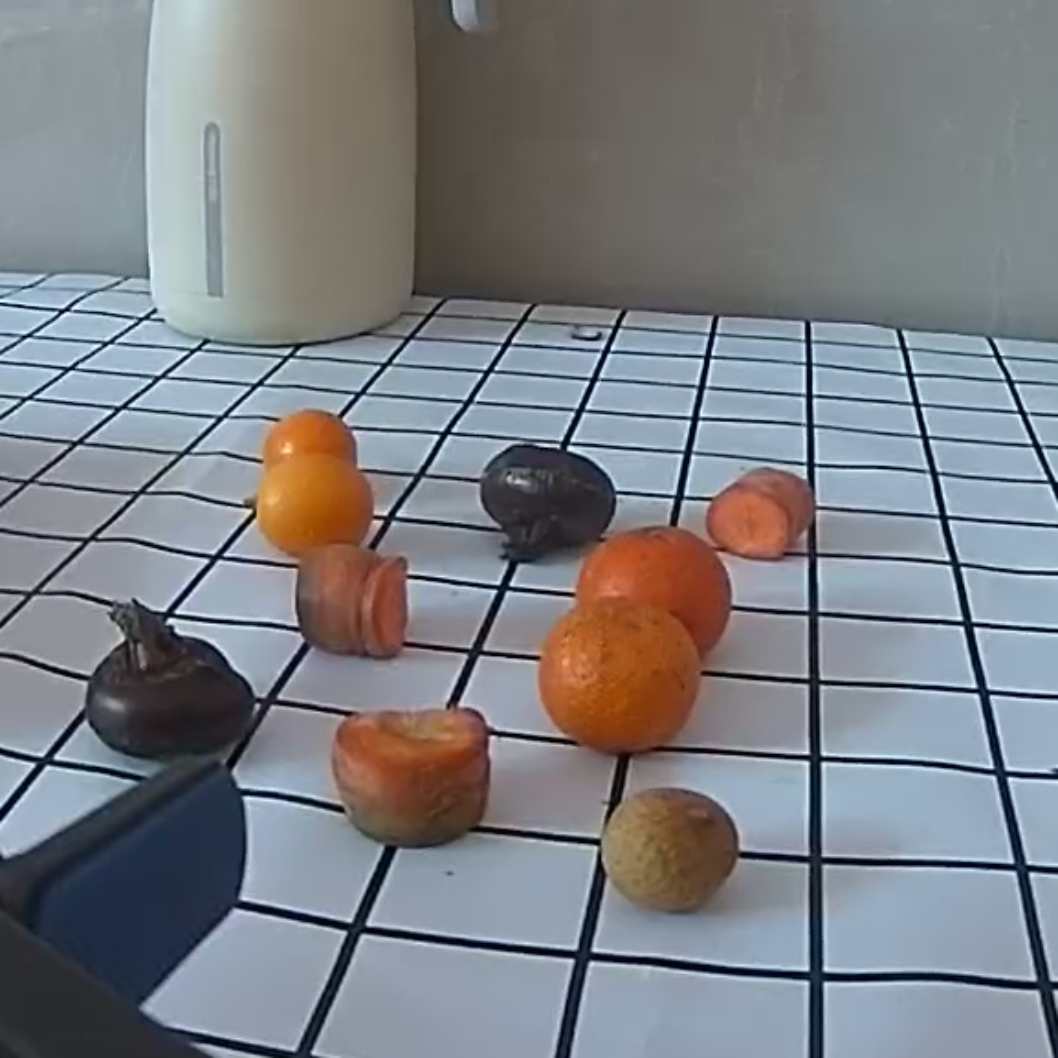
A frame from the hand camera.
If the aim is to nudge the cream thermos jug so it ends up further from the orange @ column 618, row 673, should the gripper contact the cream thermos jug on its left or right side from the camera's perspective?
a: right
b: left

a: right

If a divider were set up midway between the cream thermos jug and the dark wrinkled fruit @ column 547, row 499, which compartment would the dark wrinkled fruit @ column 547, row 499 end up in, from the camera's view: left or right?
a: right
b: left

a: right

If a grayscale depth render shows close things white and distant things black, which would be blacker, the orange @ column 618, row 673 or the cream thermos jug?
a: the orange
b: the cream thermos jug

b: the cream thermos jug

